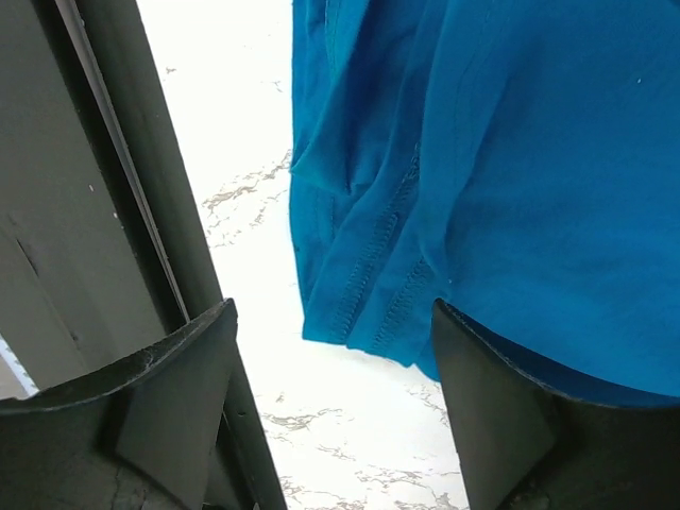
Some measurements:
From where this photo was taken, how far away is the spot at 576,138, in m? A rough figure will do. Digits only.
0.13
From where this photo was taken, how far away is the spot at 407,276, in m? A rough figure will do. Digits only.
0.16
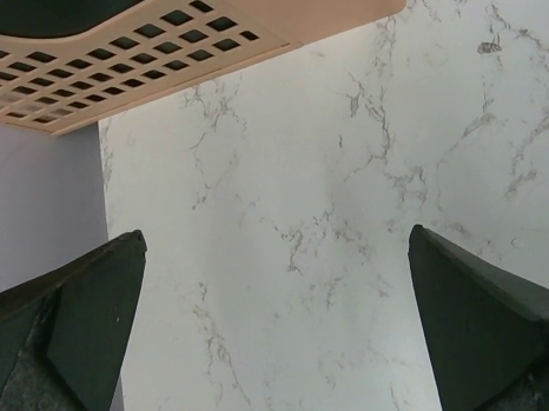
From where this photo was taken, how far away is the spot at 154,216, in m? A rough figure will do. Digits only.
0.34
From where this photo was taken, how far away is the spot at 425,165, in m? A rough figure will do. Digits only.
0.23
